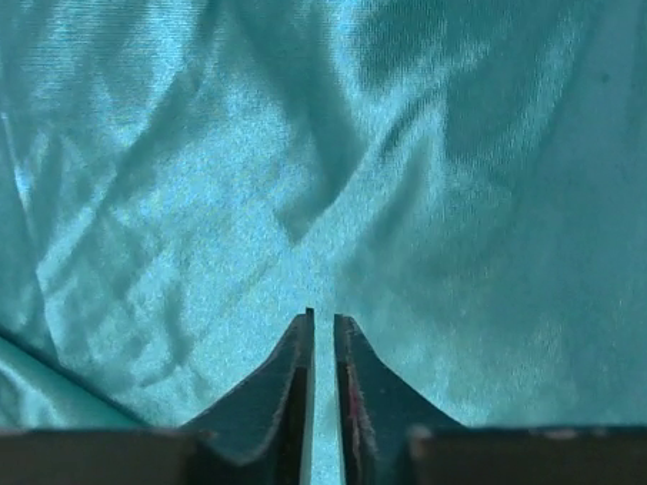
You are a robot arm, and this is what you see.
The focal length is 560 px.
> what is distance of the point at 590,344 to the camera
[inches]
6.1 inches.
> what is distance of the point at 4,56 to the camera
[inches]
8.1 inches.
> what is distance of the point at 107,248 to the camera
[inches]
8.6 inches.
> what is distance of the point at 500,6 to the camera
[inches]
5.3 inches.
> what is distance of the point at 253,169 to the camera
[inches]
7.1 inches.
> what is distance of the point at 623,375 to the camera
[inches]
6.1 inches.
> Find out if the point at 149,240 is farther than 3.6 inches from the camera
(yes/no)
Yes.
